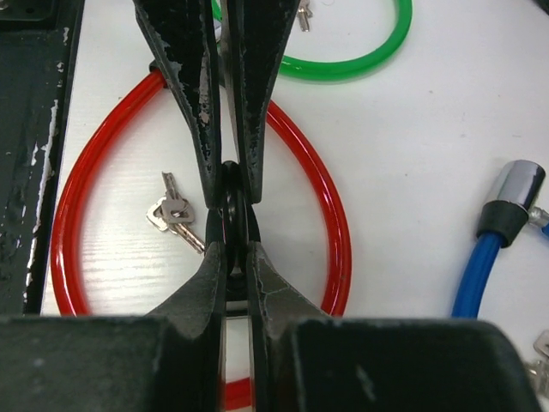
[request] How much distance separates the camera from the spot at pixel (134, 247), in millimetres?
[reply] Estimated at 207 mm.
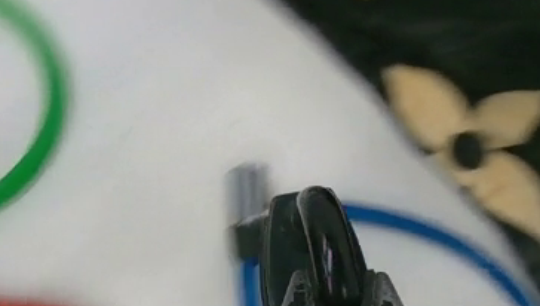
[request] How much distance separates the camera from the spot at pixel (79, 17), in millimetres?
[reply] Estimated at 492 mm.
